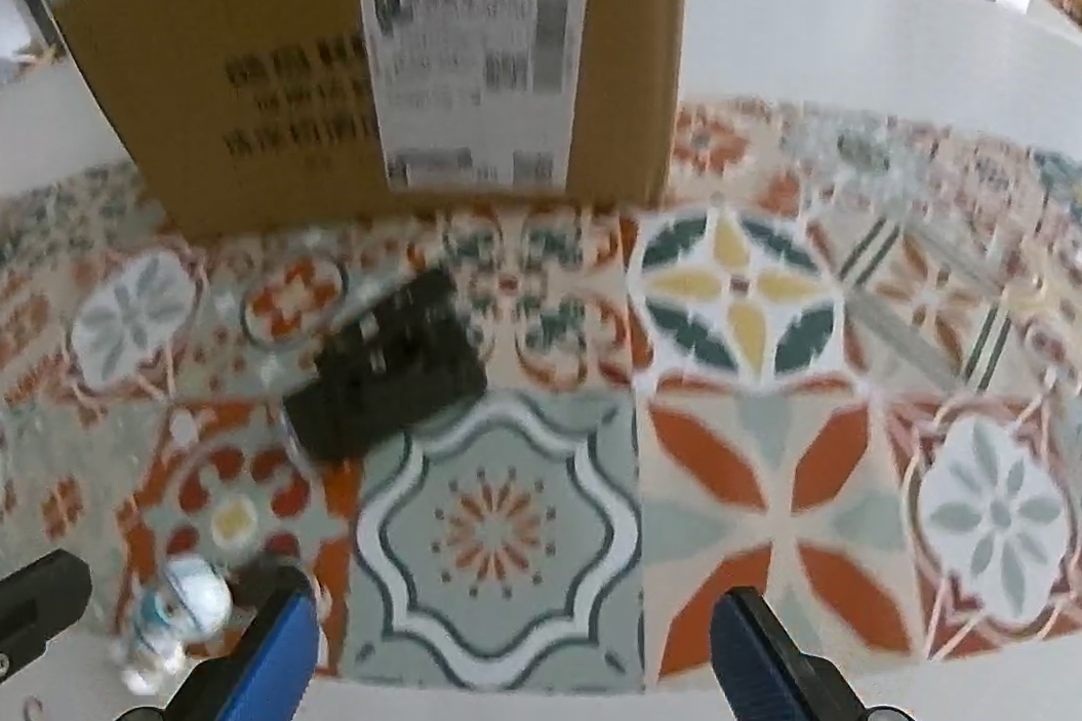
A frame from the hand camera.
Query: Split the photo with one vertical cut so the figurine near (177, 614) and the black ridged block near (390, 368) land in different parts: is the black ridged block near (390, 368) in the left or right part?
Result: Right.
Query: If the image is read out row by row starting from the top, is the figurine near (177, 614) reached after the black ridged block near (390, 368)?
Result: Yes.
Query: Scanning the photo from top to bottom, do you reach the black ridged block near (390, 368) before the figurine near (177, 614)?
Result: Yes.
